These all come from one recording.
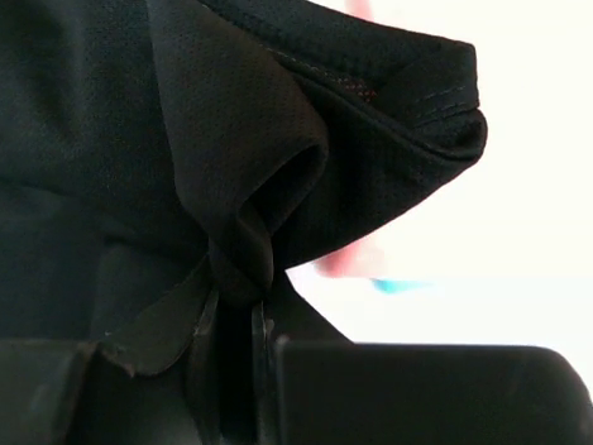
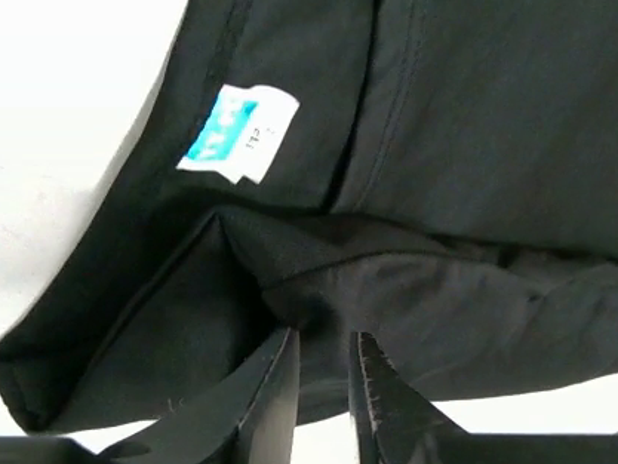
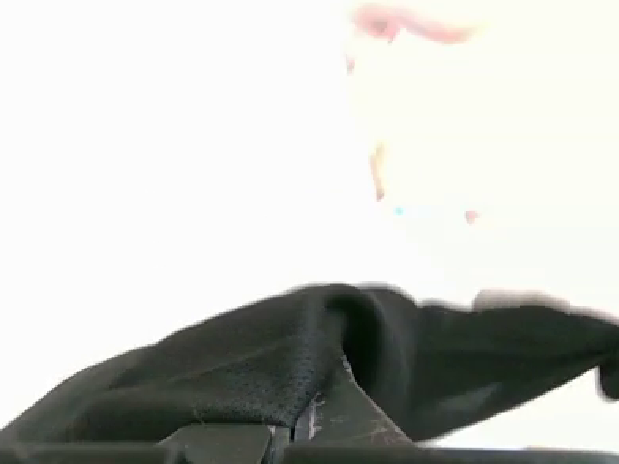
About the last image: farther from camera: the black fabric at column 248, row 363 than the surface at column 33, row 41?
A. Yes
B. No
B. No
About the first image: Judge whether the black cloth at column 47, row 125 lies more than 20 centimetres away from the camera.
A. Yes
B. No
B. No
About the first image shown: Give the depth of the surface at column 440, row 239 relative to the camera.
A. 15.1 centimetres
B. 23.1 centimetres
B. 23.1 centimetres
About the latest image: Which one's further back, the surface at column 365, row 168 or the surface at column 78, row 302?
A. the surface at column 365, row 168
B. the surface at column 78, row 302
A. the surface at column 365, row 168
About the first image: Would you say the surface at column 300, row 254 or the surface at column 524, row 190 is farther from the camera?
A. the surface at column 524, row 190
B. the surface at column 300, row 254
A. the surface at column 524, row 190
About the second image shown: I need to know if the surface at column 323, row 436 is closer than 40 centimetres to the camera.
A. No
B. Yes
B. Yes
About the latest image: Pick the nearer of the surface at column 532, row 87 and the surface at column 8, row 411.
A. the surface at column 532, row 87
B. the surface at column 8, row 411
B. the surface at column 8, row 411
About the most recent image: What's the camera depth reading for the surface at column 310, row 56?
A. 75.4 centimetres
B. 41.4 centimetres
A. 75.4 centimetres
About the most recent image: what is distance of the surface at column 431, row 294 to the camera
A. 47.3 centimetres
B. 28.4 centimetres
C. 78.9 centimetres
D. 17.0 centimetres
C. 78.9 centimetres
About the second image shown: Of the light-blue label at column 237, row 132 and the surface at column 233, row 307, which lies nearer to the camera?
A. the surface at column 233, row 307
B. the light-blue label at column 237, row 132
B. the light-blue label at column 237, row 132
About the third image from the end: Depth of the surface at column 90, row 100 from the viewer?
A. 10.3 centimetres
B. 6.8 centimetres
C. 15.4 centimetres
C. 15.4 centimetres
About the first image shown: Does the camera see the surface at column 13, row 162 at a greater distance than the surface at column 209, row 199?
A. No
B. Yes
B. Yes
